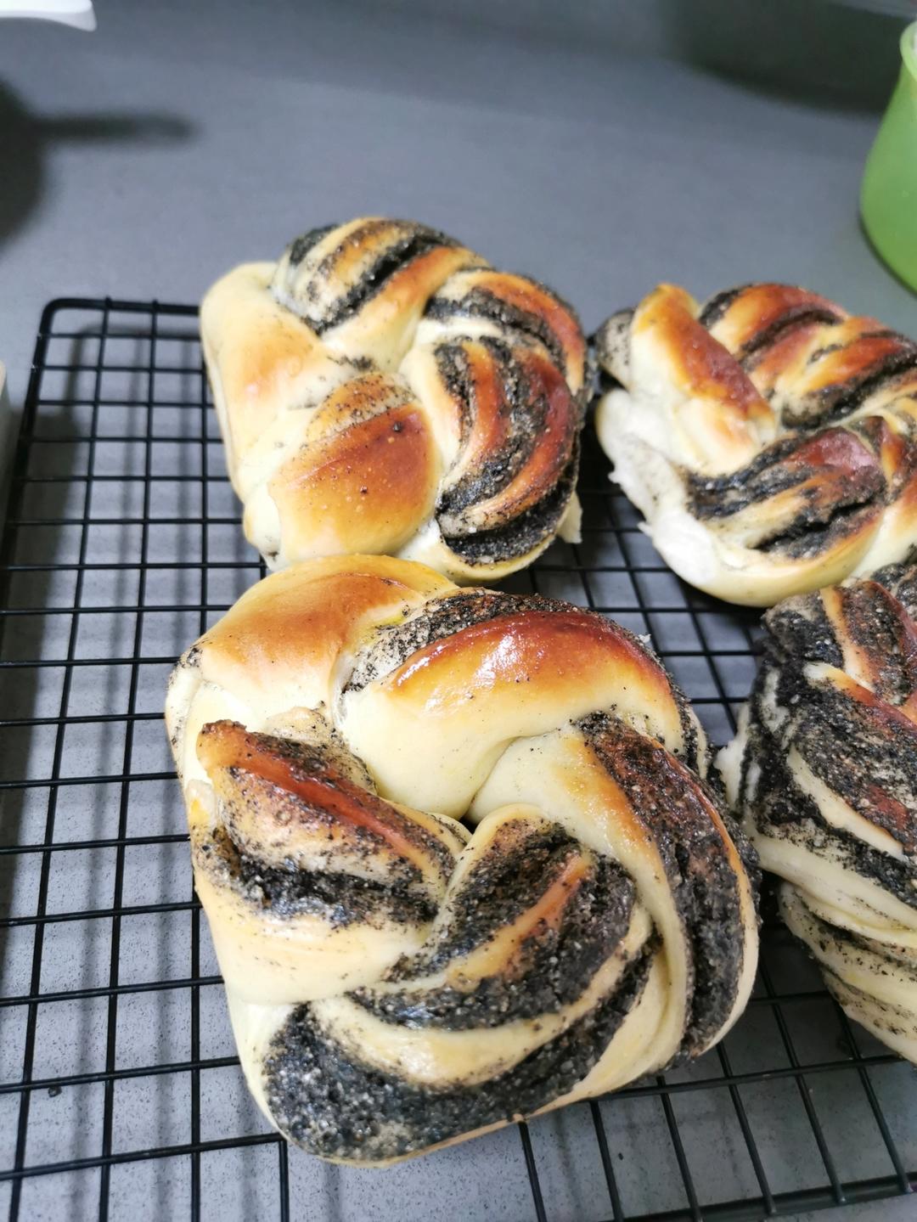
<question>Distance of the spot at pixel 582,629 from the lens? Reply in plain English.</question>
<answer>Estimated at 25.1 cm.</answer>
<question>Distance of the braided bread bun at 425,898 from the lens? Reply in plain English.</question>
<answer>I'd estimate 22.2 cm.</answer>
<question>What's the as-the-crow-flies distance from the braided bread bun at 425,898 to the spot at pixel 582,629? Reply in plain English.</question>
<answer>It comes to 6.1 cm.</answer>
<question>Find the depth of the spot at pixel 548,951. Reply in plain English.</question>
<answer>Its depth is about 21.3 cm.</answer>
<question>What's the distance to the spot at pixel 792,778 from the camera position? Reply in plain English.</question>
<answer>Depth: 26.2 cm.</answer>
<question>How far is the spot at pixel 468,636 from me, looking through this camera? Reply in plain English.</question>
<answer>I'd estimate 24.5 cm.</answer>
